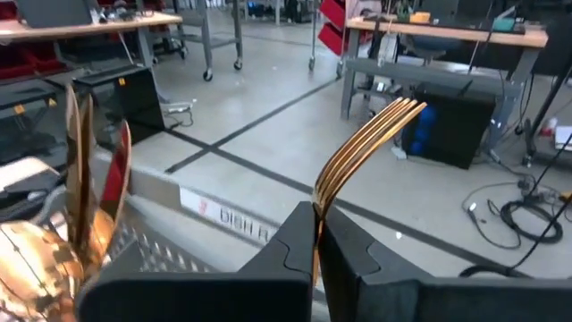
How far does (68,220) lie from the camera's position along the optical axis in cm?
20.7

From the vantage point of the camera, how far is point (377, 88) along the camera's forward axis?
8.425 feet

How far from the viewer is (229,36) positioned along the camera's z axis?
3911 millimetres

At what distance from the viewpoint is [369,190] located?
1776 millimetres

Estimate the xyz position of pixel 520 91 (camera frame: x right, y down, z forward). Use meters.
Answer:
(1.452, -0.443, 1.779)

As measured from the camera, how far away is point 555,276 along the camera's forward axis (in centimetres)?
128.7

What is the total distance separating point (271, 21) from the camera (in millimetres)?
5935

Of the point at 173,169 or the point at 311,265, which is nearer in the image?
the point at 311,265

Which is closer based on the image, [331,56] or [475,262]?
[475,262]

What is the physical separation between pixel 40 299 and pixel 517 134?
9.741ft

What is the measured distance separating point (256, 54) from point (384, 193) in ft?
11.54

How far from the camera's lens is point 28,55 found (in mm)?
2639

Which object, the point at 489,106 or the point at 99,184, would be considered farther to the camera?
the point at 489,106

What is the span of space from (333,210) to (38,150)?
2.32 meters

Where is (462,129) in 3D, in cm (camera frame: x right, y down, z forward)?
(116.1, -22.3, 190.2)

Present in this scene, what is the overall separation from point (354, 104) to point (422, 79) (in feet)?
2.82

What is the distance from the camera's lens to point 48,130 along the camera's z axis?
1.80m
